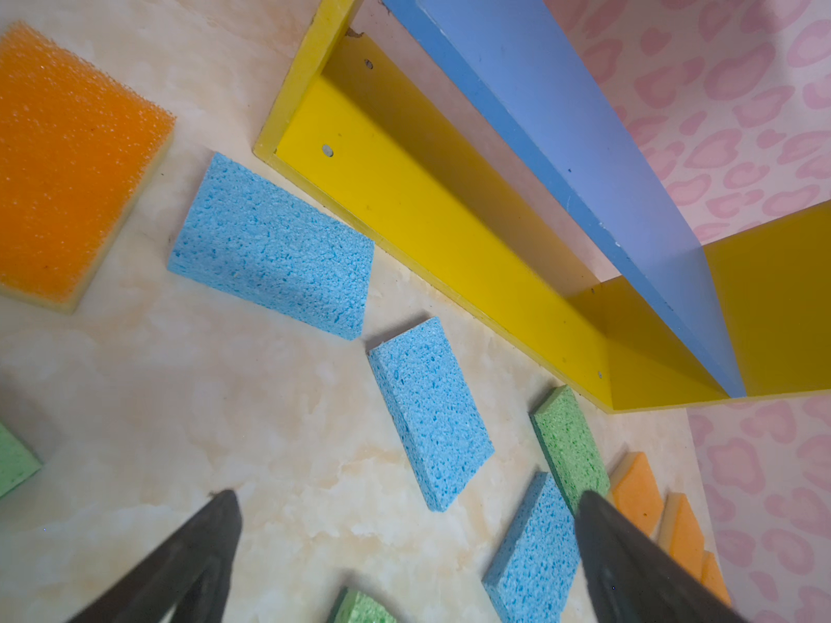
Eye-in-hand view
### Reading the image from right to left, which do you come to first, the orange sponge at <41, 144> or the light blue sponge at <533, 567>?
the light blue sponge

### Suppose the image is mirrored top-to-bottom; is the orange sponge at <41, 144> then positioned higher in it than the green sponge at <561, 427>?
no

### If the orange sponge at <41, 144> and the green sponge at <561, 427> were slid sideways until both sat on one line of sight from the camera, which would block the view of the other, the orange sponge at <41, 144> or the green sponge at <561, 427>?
the orange sponge

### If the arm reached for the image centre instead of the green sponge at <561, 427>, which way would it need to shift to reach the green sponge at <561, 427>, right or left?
right

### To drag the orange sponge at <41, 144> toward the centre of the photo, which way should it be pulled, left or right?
right

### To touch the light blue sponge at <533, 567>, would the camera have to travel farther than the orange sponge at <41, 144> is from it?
yes

